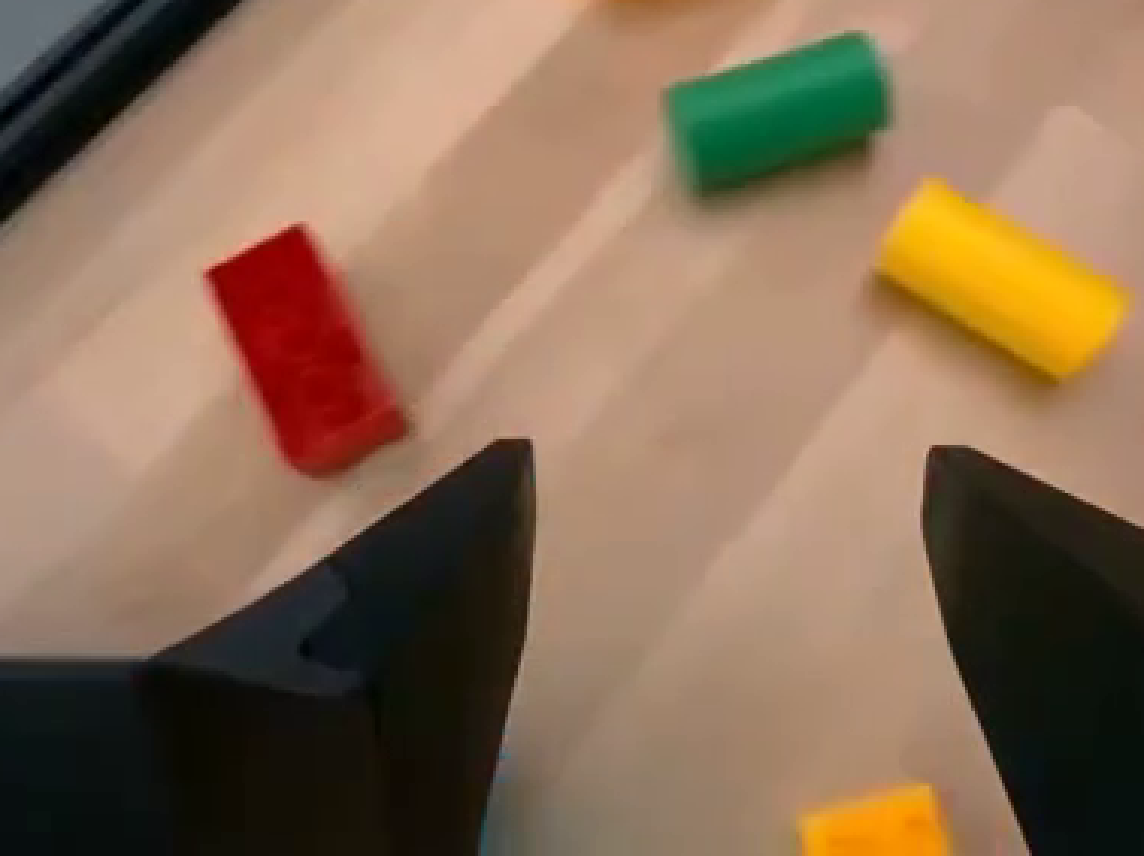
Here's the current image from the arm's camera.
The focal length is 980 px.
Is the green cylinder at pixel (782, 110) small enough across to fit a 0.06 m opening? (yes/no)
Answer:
yes
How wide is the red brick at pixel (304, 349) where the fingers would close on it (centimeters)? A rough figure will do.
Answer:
A gripper closing on the red brick at pixel (304, 349) needs an opening of about 3 cm.
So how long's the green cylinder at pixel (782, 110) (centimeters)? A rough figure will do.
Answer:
The object referred to as the green cylinder at pixel (782, 110) is roughly 6 cm long.
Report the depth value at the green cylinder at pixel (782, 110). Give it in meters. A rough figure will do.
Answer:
The range from the camera to the green cylinder at pixel (782, 110) is 0.28 m.
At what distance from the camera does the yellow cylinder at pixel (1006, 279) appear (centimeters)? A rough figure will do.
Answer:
The camera is separated from the yellow cylinder at pixel (1006, 279) by 25 cm.
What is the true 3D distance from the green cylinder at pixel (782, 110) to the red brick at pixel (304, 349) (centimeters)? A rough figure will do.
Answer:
Taking depth into account, the green cylinder at pixel (782, 110) and the red brick at pixel (304, 349) are 15 cm apart.
